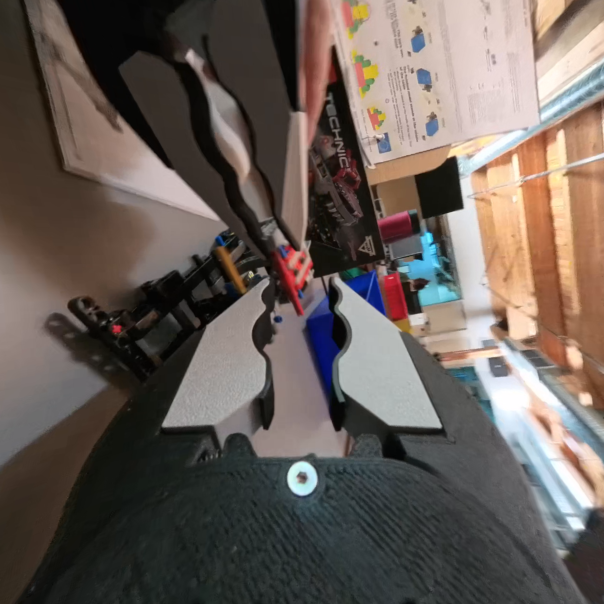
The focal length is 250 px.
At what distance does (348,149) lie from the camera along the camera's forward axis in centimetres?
32.6

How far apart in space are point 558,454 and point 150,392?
285.86 inches

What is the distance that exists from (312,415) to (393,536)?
0.34 meters

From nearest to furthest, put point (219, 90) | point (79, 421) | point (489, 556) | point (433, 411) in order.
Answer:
point (489, 556) < point (433, 411) < point (79, 421) < point (219, 90)

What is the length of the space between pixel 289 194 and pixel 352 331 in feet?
0.24

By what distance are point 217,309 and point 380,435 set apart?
133 millimetres

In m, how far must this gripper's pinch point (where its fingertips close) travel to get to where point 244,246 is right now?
0.05

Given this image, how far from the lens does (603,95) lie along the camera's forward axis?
2140mm

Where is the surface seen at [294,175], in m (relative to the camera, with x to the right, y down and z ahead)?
(-0.003, -0.058, 0.116)

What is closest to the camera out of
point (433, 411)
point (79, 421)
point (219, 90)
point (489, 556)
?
point (489, 556)

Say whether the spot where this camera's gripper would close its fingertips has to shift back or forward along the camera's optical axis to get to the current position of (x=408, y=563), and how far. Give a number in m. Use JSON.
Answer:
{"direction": "back", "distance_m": 0.113}

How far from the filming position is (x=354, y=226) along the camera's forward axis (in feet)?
1.15

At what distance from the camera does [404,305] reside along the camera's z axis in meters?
1.76

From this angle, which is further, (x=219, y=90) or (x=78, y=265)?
(x=219, y=90)

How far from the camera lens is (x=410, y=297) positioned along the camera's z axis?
2.73m

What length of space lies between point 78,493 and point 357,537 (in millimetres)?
55

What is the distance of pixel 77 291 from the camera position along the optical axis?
130 millimetres

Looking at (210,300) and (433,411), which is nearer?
(433,411)

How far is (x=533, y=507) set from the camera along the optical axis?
0.05 metres

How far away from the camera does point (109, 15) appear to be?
95mm

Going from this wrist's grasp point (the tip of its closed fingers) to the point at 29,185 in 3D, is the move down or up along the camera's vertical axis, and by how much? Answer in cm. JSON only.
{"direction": "up", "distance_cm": 4.1}

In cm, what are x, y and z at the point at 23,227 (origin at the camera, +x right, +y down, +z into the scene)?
(-12.7, -3.4, 11.6)

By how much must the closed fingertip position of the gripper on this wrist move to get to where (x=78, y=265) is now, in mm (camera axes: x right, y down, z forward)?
(-117, -5, -19)

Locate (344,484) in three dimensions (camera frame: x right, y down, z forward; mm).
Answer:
(8, 35, 49)

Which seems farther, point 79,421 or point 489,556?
point 79,421

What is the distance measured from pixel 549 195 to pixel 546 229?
1.825ft

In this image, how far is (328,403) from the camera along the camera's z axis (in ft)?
1.39
